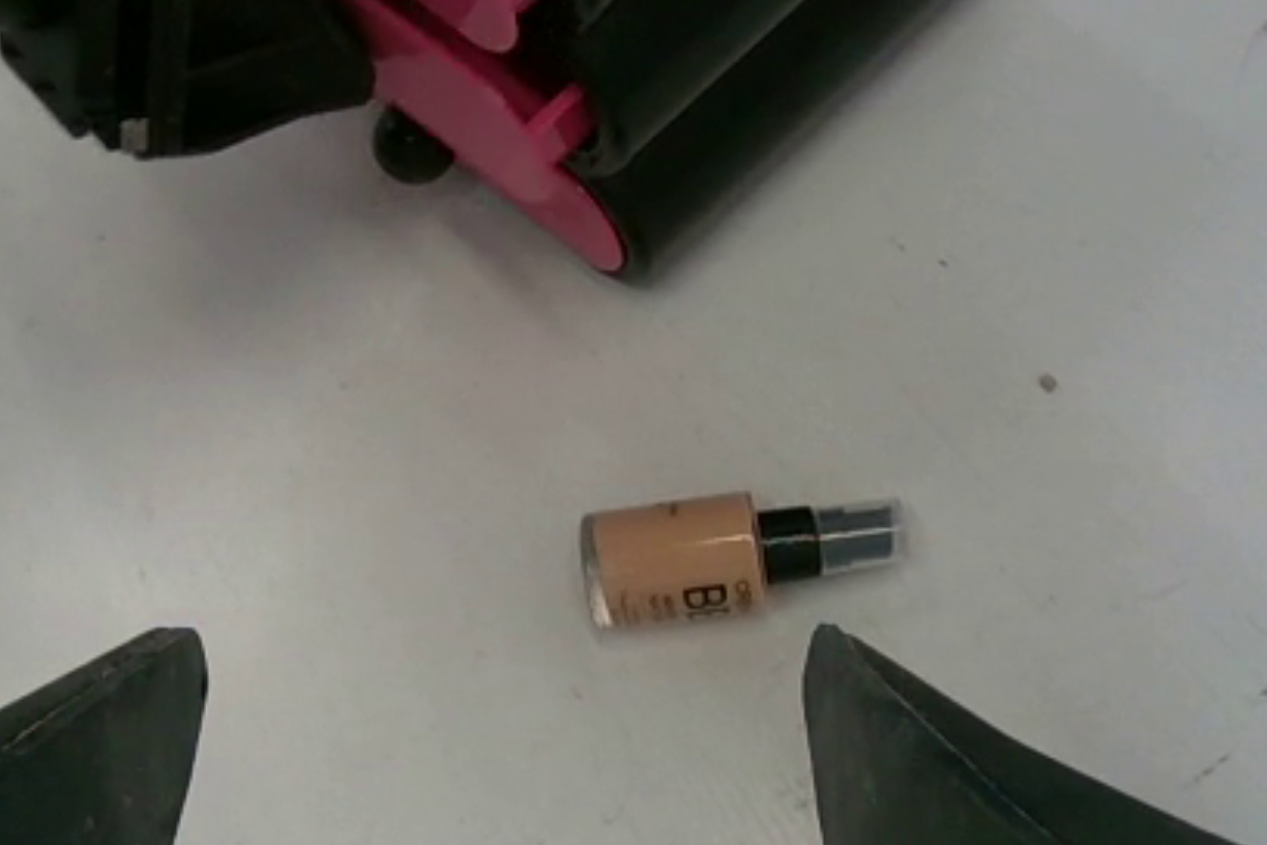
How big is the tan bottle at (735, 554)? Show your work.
True size ≈ 9.3 cm
Endpoints: (583, 573), (898, 534)
Apparent size = sqrt((898 - 583)^2 + (573 - 534)^2) = 317 px
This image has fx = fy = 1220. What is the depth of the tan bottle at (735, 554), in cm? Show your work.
Depth = focal length * true size / apparent size = 1220 * 9.3 / 317 = 35.8 cm
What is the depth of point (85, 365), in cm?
46.2
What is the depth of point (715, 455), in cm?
40.2
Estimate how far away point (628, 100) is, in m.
0.336
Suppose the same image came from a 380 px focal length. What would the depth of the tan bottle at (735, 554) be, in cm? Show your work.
Depth = focal length * true size / apparent size = 380 * 9.3 / 317 = 11.1 cm
